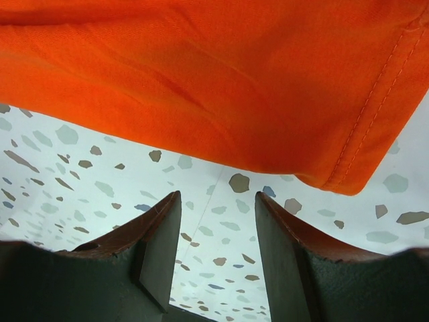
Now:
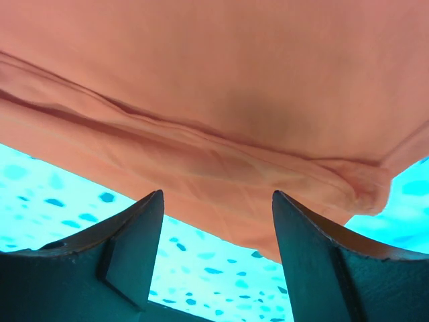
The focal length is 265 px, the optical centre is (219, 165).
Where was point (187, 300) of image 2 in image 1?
[200, 307]
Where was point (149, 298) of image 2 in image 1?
[170, 301]
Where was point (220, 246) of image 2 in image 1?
[217, 269]
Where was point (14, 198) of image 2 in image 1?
[52, 225]
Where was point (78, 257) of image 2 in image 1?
on the gripper
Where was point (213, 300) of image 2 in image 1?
[222, 309]
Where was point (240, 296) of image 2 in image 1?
[244, 308]
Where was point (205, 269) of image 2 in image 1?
[209, 285]
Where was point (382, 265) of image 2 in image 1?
on the gripper
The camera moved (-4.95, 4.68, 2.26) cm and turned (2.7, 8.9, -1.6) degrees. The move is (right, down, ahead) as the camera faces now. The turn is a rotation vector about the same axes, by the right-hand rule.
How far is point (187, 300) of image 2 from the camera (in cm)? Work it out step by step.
In image 1: (200, 307)
Lens distortion: small
With the camera's turn undone = (200, 307) rotated by (-2.7, -8.9, 1.6) degrees = (152, 326)
Disparity in x = 152 - 187 = -35 px
Pixels from centre = 152 - 219 = -67 px
Depth = (focal length * move right - pixels from centre * move ahead) / disparity = (265 * (-4.95) - (-67) * 2.26) / (-35) = (-1311.75 - (-151.42)) / (-35) = -1160.33 / (-35) = 33.2 cm
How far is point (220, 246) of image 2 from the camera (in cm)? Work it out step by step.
In image 1: (217, 269)
Lens distortion: small
With the camera's turn undone = (217, 269) rotated by (-2.7, -8.9, 1.6) degrees = (172, 285)
Disparity in x = 172 - 220 = -48 px
Pixels from centre = 172 - 219 = -47 px
Depth = (focal length * move right - pixels from centre * move ahead) / disparity = (265 * (-4.95) - (-47) * 2.26) / (-48) = (-1311.75 - (-106.22)) / (-48) = -1205.53 / (-48) = 25.1 cm
